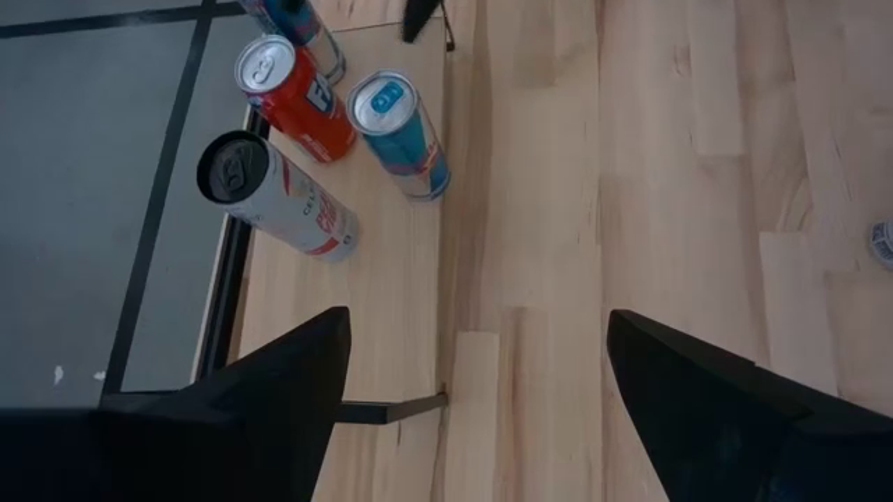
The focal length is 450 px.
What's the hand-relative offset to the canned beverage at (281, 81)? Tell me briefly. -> 14.5 centimetres left, 6.4 centimetres up and 28.7 centimetres forward to get there.
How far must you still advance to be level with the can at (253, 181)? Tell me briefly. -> About 20.2 centimetres, forward only.
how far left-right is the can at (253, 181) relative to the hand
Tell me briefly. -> Maybe 14.2 centimetres left.
